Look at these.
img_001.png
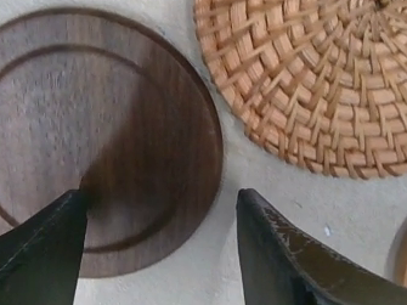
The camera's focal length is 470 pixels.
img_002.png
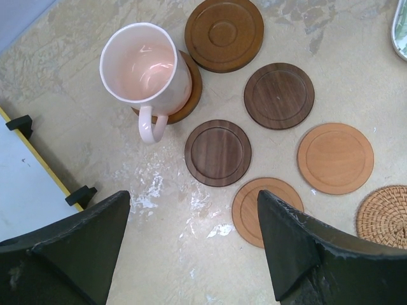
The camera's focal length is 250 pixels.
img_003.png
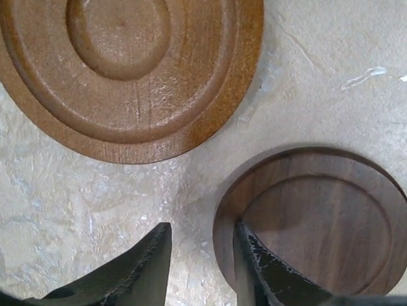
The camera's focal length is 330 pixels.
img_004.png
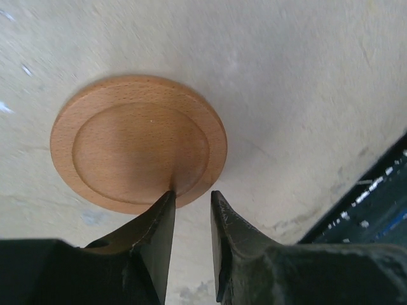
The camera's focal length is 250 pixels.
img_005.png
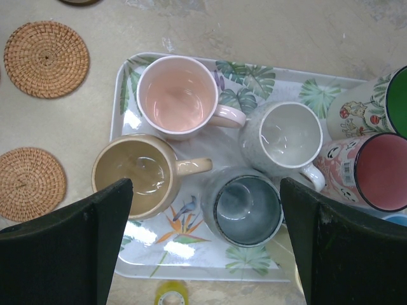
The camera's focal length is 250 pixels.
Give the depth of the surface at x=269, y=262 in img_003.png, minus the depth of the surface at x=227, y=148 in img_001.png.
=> -5.8 cm
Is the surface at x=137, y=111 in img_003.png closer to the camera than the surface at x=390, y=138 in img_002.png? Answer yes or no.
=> Yes
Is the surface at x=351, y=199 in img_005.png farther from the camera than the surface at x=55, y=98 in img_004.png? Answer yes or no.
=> Yes
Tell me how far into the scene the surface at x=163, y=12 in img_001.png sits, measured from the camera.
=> Roughly 13.6 cm
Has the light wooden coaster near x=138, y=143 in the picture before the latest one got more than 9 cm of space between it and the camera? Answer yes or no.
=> Yes
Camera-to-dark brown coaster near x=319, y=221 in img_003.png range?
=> Roughly 14.4 cm
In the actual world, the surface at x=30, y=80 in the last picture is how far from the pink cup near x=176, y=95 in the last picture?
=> Roughly 19.9 cm
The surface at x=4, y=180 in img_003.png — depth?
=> Roughly 16.8 cm
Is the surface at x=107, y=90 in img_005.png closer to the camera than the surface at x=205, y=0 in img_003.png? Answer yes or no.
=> No
